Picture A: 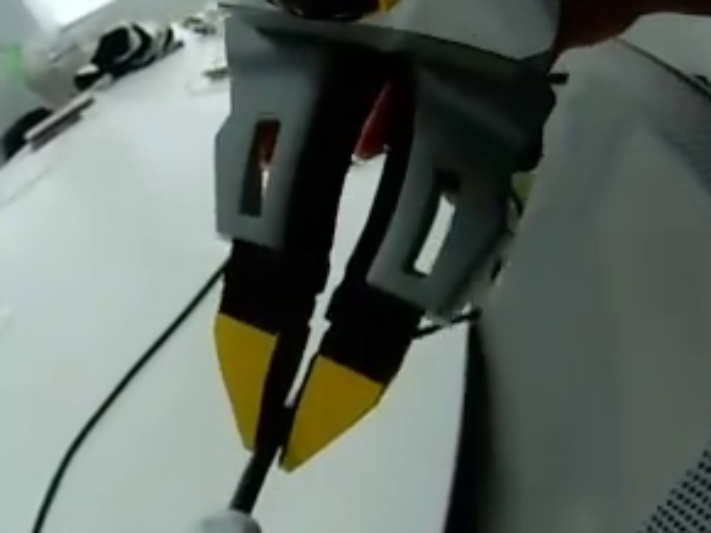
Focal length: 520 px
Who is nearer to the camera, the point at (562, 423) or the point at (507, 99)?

point at (507, 99)

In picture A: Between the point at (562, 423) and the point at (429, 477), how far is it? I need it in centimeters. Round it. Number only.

10

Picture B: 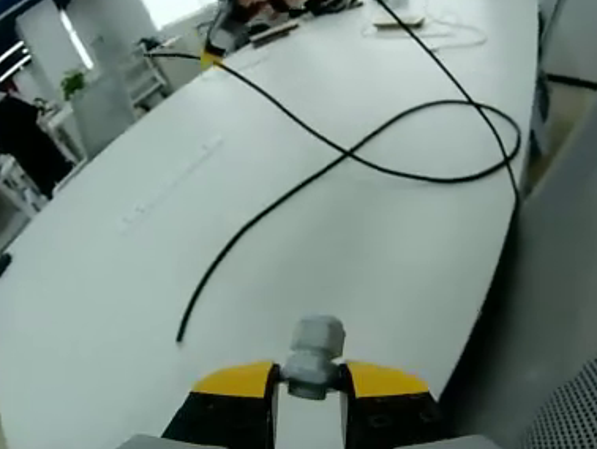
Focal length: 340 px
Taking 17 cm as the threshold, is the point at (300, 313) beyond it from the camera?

yep

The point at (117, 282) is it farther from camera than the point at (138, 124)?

nope

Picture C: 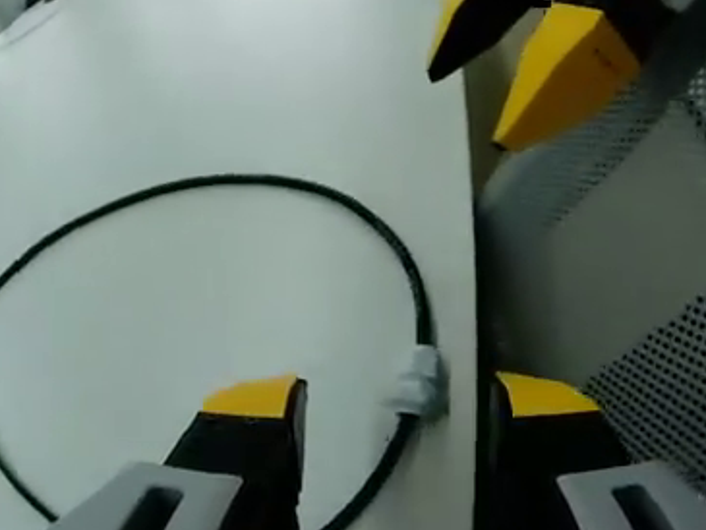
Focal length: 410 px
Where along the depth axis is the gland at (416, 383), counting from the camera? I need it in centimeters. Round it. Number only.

16

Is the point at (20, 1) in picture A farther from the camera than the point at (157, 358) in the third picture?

yep

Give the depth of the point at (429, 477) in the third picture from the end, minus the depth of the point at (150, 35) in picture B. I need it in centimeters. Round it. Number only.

-335

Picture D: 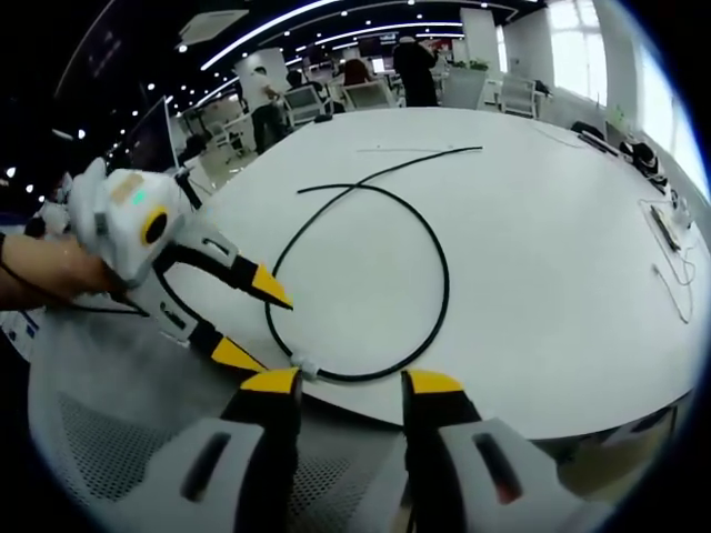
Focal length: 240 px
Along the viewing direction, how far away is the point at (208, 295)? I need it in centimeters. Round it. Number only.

33

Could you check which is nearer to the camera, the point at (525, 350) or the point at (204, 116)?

point at (525, 350)

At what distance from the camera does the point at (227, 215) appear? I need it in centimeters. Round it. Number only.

51

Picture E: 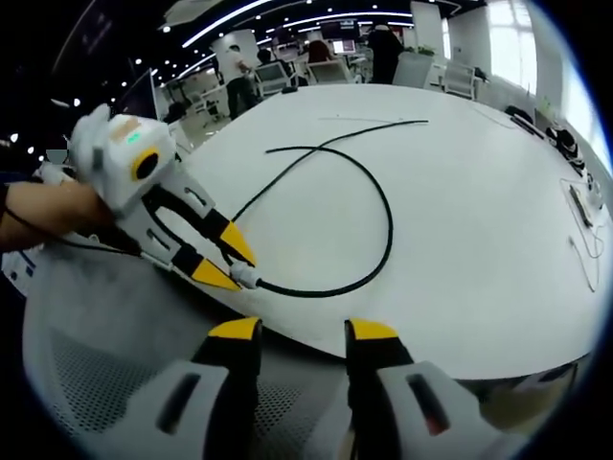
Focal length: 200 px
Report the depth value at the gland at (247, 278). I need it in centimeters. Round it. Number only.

17

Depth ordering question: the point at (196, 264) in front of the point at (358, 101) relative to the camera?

yep

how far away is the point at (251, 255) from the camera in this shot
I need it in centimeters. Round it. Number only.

19

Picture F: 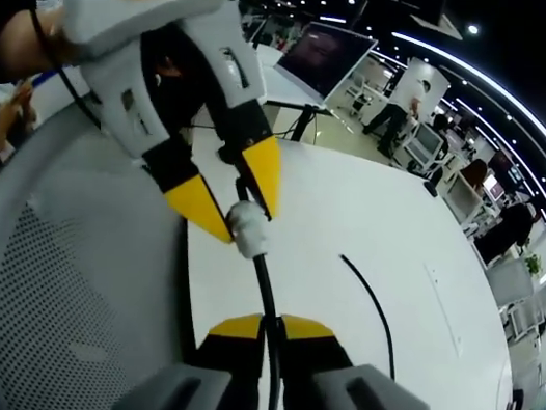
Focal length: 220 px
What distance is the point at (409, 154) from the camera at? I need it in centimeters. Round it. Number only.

258

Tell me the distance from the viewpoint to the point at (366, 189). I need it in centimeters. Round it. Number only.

61

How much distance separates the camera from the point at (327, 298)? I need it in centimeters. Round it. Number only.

32

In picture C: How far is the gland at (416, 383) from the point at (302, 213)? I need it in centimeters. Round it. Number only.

12

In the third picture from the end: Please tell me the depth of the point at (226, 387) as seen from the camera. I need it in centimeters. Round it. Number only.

22

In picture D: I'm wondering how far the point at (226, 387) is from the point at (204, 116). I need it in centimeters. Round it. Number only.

624

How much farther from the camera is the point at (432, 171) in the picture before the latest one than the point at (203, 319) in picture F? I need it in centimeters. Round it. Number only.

8

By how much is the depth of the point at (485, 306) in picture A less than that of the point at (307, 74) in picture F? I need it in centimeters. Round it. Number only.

15

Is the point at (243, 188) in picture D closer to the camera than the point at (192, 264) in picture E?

nope

